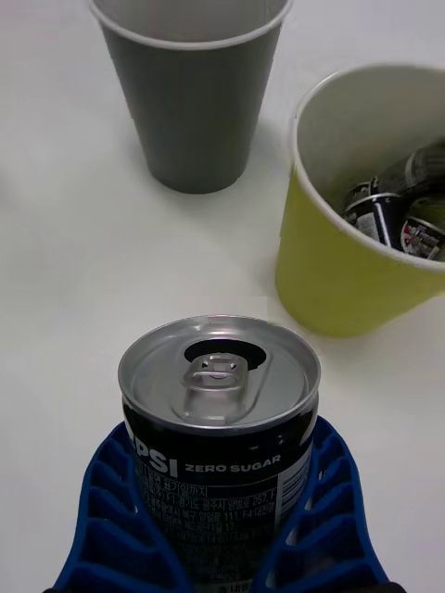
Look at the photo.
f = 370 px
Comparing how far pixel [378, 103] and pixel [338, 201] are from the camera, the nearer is pixel [378, 103].
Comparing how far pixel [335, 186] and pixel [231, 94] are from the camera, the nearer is pixel [231, 94].
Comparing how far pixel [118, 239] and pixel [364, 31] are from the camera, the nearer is pixel [118, 239].
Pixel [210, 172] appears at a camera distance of 0.489 m.
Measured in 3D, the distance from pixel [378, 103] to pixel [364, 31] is 0.497 m.
